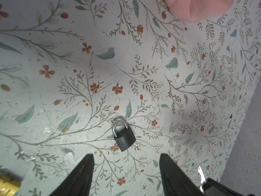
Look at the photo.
Estimate how far pixel 73,56 lies from the black padlock @ 124,137 in the physical scene. In centimetres, please. 13.4 cm
What is the distance between the camera and pixel 8,83, in centimetres? 11.3 cm
Need depth of the floral table @ 191,85 from the camera. In centimetres, please. 25.5 cm
